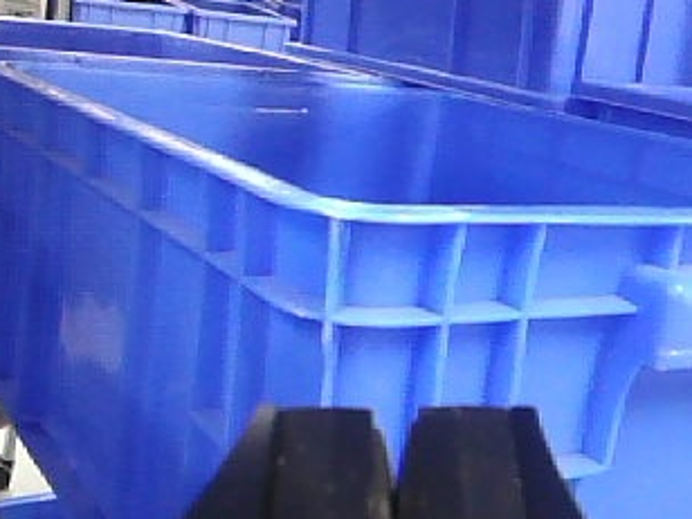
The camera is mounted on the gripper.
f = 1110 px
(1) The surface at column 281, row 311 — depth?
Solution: roughly 30.1 centimetres
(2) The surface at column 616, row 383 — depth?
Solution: roughly 33.8 centimetres
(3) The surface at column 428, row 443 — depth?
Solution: roughly 10.4 centimetres
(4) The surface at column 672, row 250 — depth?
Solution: roughly 33.1 centimetres
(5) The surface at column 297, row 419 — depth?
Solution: roughly 11.1 centimetres
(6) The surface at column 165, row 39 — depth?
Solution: roughly 105.3 centimetres
